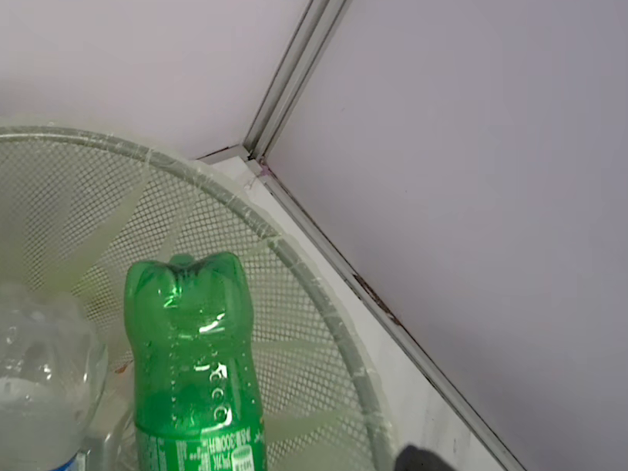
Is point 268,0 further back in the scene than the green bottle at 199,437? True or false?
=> true
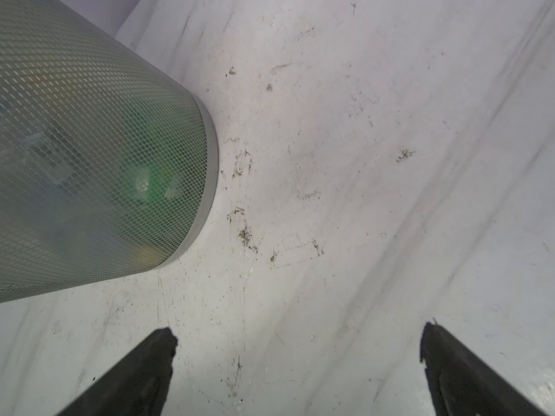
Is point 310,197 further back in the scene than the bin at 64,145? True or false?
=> true
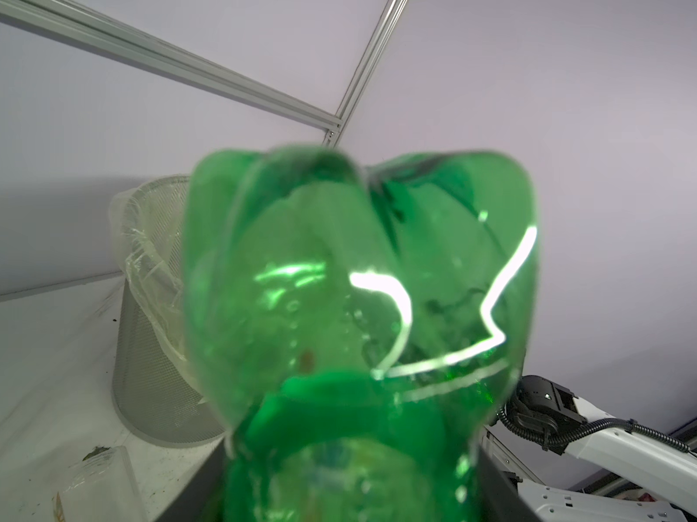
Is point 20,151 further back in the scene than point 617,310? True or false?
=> false
